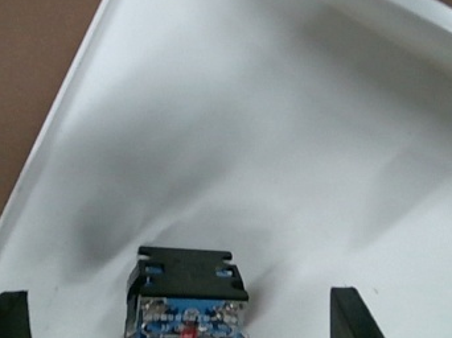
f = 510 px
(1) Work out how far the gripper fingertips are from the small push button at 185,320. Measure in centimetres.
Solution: 1.1 centimetres.
